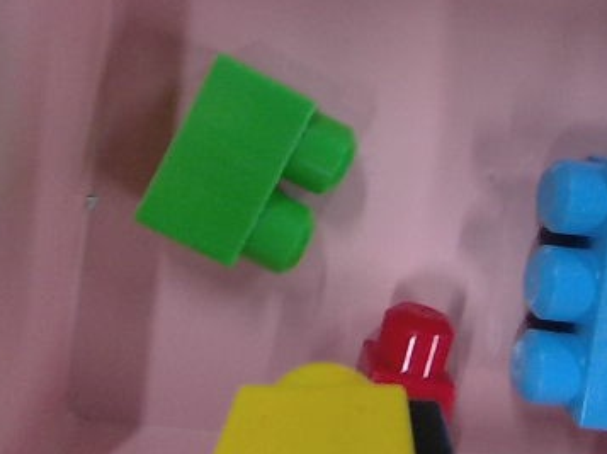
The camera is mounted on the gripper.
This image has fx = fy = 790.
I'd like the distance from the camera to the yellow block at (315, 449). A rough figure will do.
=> Roughly 13 centimetres.
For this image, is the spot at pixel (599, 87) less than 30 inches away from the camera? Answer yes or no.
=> yes
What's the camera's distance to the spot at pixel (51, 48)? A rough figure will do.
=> Around 23 centimetres.
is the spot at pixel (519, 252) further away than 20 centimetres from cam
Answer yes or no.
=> yes
